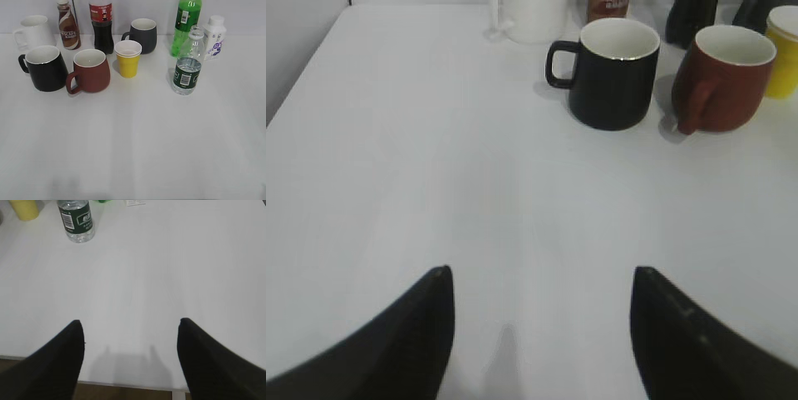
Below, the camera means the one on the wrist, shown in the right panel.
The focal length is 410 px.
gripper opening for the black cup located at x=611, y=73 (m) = 0.12
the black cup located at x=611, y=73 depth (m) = 0.40
